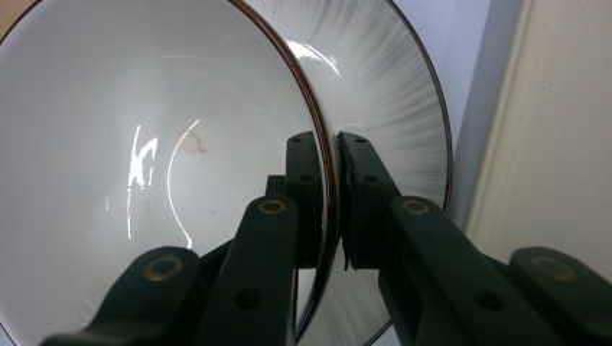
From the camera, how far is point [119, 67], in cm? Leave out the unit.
13.7
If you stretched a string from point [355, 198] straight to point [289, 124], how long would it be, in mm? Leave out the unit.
57
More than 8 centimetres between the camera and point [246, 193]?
Yes
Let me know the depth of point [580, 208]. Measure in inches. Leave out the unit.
4.9
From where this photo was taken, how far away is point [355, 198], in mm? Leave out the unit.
82
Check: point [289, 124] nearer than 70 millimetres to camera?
No
